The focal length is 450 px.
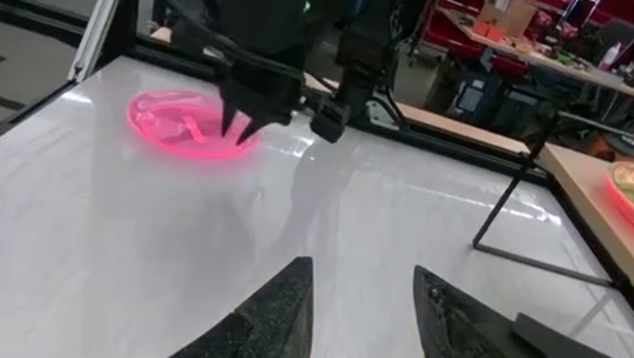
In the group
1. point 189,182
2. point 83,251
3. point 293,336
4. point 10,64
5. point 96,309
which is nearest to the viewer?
point 293,336

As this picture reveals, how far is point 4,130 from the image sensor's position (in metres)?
0.420

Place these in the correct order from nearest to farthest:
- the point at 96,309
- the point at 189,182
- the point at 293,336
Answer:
1. the point at 293,336
2. the point at 96,309
3. the point at 189,182

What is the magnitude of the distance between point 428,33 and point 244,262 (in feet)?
12.087

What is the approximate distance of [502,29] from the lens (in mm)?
2885

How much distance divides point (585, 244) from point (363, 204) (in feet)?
1.068

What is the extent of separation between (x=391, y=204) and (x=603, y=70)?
3.069m

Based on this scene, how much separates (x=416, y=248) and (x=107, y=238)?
30.3 cm

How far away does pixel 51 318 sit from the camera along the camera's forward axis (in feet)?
0.928

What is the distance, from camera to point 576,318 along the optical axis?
0.462 metres

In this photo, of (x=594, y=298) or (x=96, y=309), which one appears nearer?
(x=96, y=309)

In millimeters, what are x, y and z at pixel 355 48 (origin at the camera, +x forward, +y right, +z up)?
(613, 52, 176)

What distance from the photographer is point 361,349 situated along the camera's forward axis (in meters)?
0.343

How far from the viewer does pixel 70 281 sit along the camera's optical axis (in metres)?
0.311

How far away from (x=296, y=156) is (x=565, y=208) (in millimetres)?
430

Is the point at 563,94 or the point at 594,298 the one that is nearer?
the point at 594,298

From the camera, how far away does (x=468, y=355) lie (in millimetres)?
73

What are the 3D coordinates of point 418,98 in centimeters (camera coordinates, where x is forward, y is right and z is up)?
(333.8, 75.2, 59.3)

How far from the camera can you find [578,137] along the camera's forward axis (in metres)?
3.141

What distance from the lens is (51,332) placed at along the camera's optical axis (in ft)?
0.902

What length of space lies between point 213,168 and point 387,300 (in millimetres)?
230

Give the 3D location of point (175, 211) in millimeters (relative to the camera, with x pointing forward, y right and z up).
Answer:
(408, -130, -30)

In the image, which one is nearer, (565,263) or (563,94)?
(565,263)
